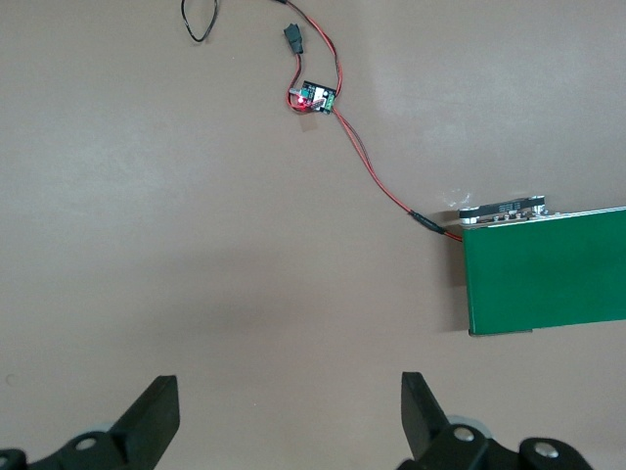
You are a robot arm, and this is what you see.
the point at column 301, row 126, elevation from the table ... 0 millimetres.
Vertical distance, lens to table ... 574 millimetres.
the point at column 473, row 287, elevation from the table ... 65 millimetres.
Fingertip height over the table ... 423 millimetres.
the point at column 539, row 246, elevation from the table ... 69 millimetres.
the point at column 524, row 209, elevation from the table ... 45 millimetres.
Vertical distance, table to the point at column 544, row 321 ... 74 millimetres.
